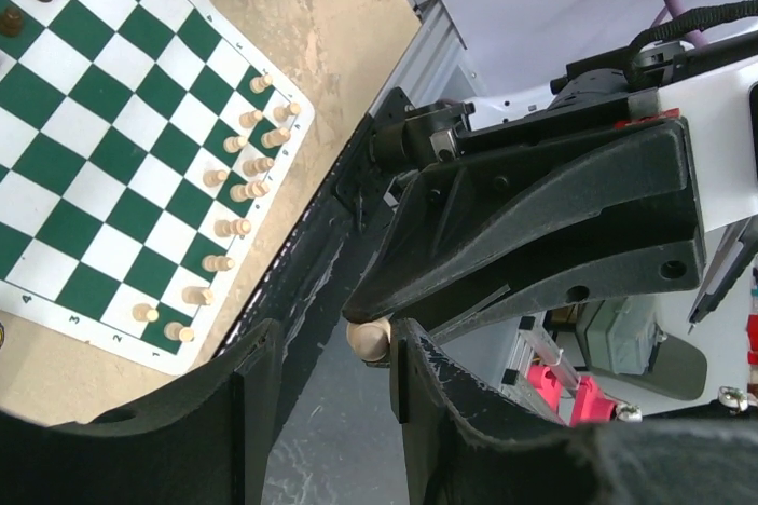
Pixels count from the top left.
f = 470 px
1. how far forward along the gripper's pointing direction is the board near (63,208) relative to the finger tips
Give it in cm. Leave out the unit.
18.8
2. how far sideways is the board from the tool tip
Give it in cm.
left by 23.3
